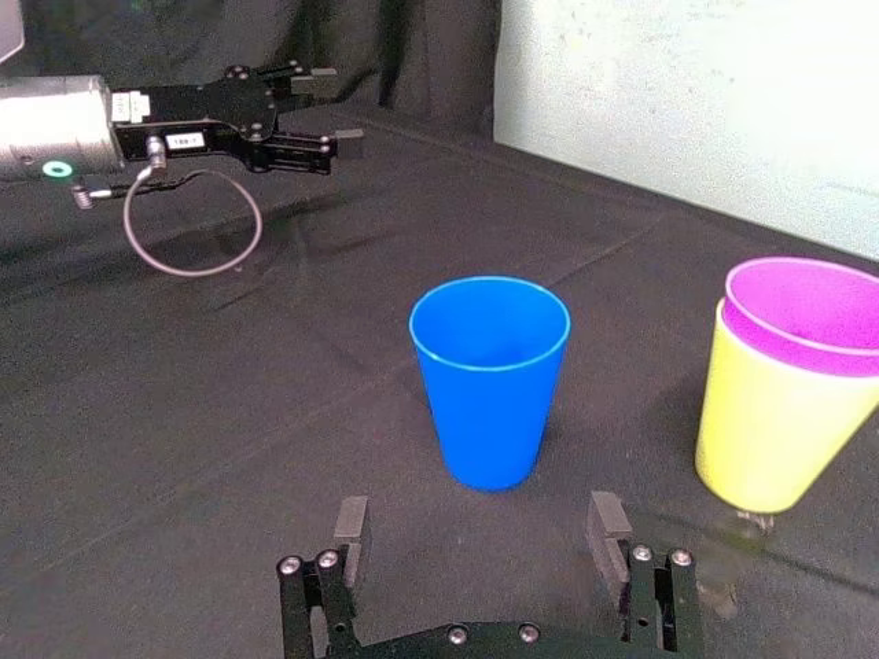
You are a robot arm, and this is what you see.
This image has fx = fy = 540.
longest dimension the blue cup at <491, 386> 94 millimetres.
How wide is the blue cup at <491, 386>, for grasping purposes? 56 millimetres.
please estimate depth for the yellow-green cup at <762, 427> 200 millimetres.
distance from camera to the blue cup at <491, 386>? 198 millimetres.
